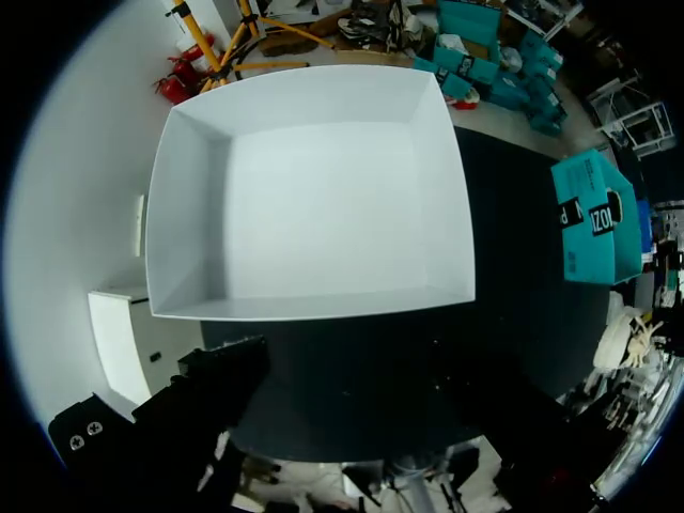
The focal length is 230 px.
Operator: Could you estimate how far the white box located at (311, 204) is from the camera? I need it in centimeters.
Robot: 33.9
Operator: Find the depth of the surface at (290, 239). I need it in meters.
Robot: 0.339
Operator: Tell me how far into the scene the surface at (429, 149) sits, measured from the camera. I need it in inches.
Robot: 11.1
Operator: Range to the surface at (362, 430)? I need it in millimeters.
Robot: 347
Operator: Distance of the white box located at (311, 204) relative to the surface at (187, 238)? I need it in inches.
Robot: 8.2
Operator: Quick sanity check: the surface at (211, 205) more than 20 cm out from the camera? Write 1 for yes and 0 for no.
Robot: 1
